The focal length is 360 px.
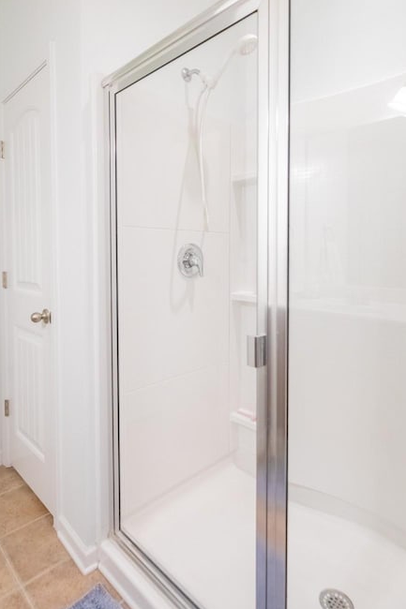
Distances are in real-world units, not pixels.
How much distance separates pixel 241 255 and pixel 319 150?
21.5 inches

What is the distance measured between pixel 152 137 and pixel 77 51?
394 mm

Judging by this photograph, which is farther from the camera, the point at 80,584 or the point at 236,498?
the point at 236,498

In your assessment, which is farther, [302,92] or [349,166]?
[349,166]

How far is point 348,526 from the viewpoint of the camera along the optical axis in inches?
60.3

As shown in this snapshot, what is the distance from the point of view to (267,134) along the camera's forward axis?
80 cm

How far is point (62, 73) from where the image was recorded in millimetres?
1282

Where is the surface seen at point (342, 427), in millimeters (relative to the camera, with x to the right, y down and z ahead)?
(574, 496, 1556)

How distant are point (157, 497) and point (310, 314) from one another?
40.1 inches

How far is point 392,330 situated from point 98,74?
1455 mm

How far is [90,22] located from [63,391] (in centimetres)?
140

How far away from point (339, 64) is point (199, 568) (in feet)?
6.48

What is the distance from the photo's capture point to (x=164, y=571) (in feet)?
4.26

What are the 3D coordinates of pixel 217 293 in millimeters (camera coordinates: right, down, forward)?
(64, -64, 1729)

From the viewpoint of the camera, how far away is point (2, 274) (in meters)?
1.89

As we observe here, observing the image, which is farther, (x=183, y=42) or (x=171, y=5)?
(x=171, y=5)

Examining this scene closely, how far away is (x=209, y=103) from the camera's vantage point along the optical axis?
1.51 meters

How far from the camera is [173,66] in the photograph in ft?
4.18

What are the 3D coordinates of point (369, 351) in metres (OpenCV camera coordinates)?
(0.65, 0.17, 1.45)

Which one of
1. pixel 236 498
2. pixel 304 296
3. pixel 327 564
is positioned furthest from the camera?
pixel 236 498

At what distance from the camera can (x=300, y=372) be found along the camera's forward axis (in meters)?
1.11

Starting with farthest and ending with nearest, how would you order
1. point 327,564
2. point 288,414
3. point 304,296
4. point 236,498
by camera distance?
point 236,498, point 327,564, point 304,296, point 288,414

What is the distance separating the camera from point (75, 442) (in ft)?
4.67
